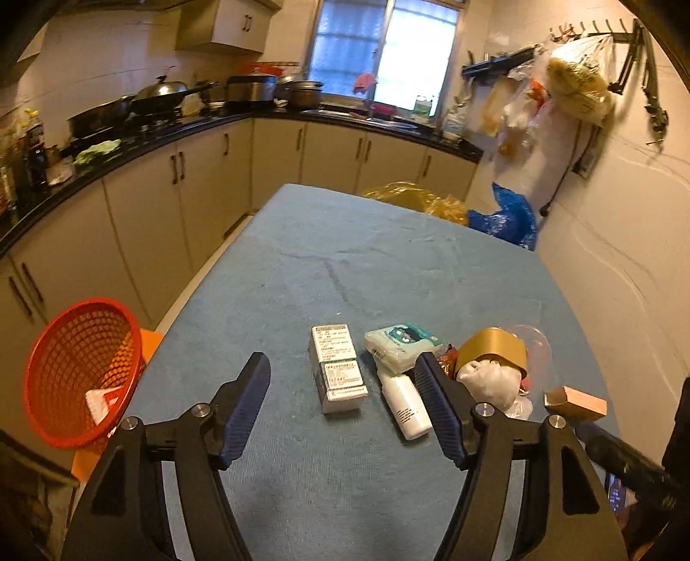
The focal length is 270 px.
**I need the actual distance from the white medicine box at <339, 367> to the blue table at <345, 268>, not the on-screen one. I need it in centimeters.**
19.2 cm

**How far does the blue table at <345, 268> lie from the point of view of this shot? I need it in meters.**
0.389 m

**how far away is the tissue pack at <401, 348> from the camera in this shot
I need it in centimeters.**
25.0 cm

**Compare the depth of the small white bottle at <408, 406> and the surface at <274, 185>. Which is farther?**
The surface at <274, 185>

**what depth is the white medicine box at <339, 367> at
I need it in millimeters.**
223 mm

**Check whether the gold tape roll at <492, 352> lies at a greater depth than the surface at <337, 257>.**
Nope

